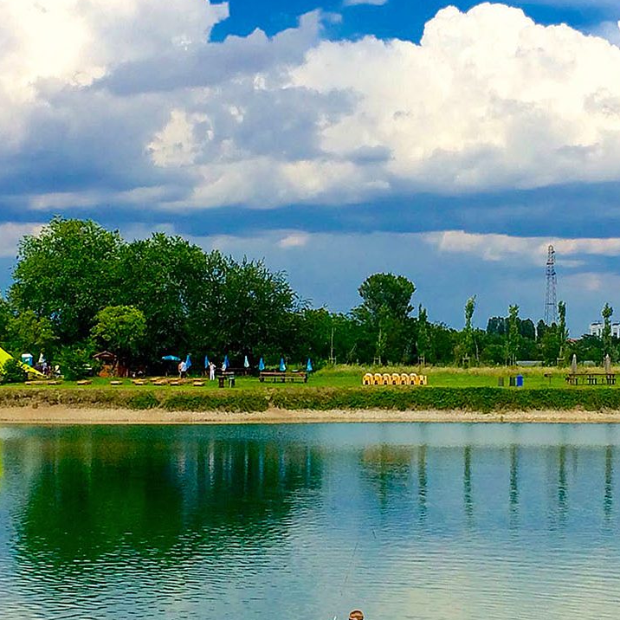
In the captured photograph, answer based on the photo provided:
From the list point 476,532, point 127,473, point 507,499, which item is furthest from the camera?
point 127,473

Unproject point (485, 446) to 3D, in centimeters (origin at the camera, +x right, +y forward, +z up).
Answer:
(1187, 7743, -926)

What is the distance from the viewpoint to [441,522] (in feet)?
153

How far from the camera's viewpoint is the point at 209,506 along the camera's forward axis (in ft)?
170

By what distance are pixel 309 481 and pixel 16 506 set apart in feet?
49.6

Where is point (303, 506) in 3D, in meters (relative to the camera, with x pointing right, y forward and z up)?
(-0.28, 51.56, -8.79)

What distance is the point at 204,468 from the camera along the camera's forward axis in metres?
66.2

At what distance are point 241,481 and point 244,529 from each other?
1501 centimetres

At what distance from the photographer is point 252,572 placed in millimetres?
37147

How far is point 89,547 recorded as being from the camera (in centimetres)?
4265

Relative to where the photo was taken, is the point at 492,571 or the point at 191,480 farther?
the point at 191,480

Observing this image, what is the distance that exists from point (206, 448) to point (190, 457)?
222 inches

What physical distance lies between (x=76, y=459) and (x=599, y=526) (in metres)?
36.1

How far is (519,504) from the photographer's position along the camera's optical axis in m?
51.5

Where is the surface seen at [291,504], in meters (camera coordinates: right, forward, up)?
(-0.83, 52.15, -8.81)

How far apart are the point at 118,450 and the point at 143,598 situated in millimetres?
42179

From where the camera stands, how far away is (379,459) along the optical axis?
230ft

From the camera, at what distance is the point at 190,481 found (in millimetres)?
60171

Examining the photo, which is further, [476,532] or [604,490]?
[604,490]

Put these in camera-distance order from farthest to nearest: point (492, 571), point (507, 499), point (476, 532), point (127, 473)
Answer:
1. point (127, 473)
2. point (507, 499)
3. point (476, 532)
4. point (492, 571)

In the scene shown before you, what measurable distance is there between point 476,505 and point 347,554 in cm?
1288

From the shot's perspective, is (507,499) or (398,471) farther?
(398,471)

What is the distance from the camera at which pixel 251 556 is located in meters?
40.0
